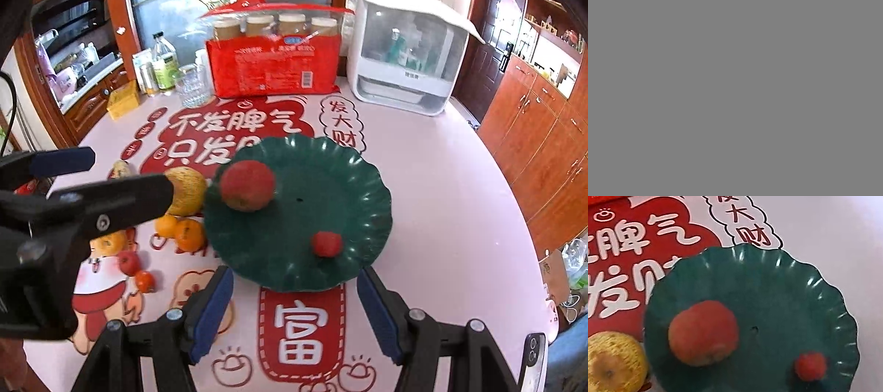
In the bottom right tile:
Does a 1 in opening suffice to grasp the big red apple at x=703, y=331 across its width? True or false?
False.
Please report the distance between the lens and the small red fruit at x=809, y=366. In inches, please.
Approx. 11.4 in.
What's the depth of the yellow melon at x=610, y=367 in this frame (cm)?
Approx. 25.4 cm.
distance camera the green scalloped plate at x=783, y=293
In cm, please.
Approx. 36.5 cm.
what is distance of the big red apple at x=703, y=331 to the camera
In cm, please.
Approx. 27.0 cm.
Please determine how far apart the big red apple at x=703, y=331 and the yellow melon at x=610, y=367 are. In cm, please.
Approx. 8.8 cm.
